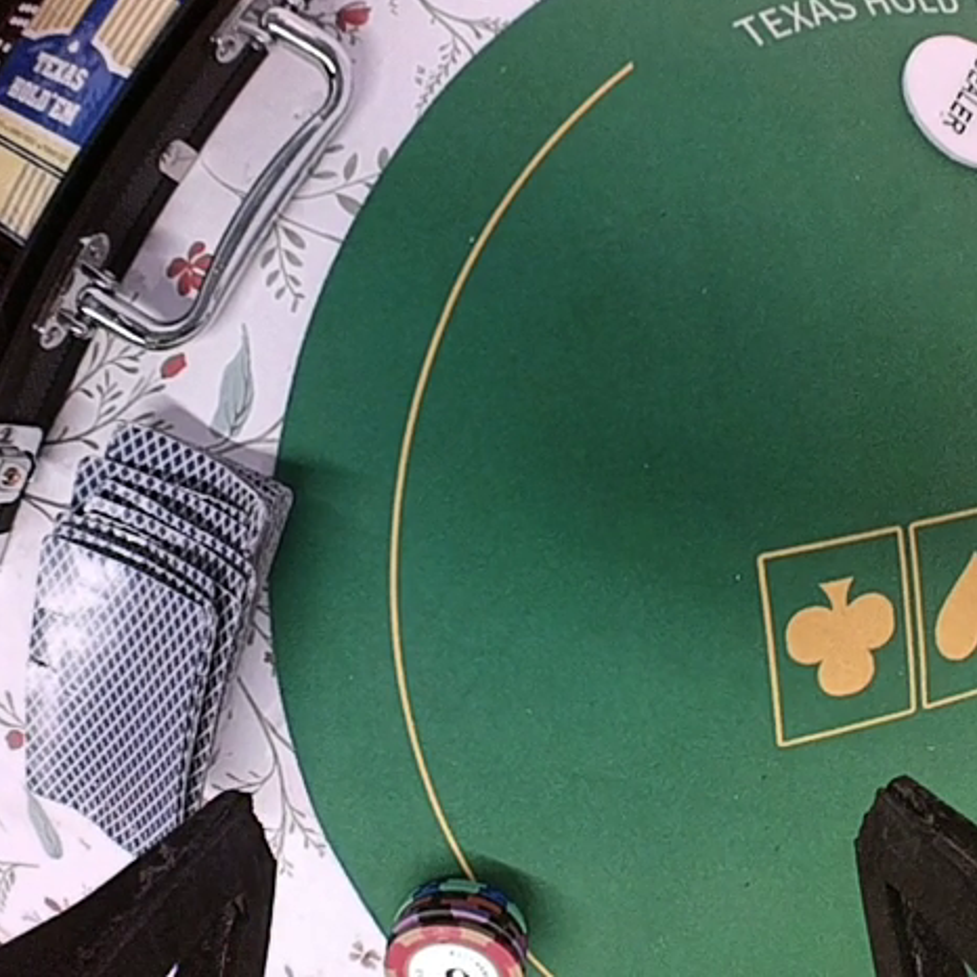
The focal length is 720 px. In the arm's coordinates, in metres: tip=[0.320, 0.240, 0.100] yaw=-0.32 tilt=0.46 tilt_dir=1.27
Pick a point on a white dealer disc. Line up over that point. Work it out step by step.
White dealer disc: pixel (965, 97)
Spot straight below the gripper: (567, 675)
Gap right in the image ≈ 0.129 m
Gap up in the image ≈ 0.167 m
Image right, in the arm's axes = (cos(yaw), sin(yaw)) = (cos(-0.32), sin(-0.32)) = (0.949, -0.315)
Image up, in the arm's axes = (-sin(yaw), cos(yaw)) = (0.315, 0.949)
Move = gap right * image right + gap up * image up = 0.129 * (0.949, -0.315) + 0.167 * (0.315, 0.949) = (0.175, 0.118) m
New position = tip + move = (0.320, 0.240) + (0.175, 0.118) = (0.495, 0.358) m
Length of the move = sqrt(0.175^2 + 0.118^2) = 0.211 m
Lined up before moving (within 0.02 m)? 0.211 >= 0.02, so no
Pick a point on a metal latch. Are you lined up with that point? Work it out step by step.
Metal latch: pixel (5, 464)
Spot straight below the gripper: (567, 675)
Gap right in the image ≈ -0.161 m
Gap up in the image ≈ 0.058 m
Image right, in the arm's axes = (cos(yaw), sin(yaw)) = (cos(-0.32), sin(-0.32)) = (0.949, -0.315)
Image up, in the arm's axes = (-sin(yaw), cos(yaw)) = (0.315, 0.949)
Move = gap right * image right + gap up * image up = -0.161 * (0.949, -0.315) + 0.058 * (0.315, 0.949) = (-0.135, 0.106) m
New position = tip + move = (0.320, 0.240) + (-0.135, 0.106) = (0.185, 0.346) m
Length of the move = sqrt((-0.135)^2 + 0.106^2) = 0.172 m
Lined up (within 0.02 m)? 0.172 >= 0.02, so no
